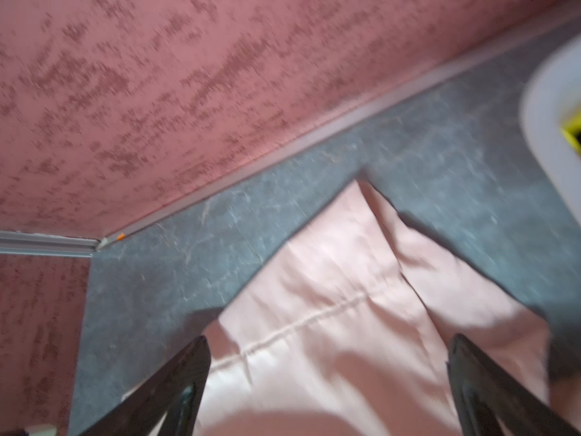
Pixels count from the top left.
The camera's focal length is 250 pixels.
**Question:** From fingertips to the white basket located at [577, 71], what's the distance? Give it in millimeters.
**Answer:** About 171 mm.

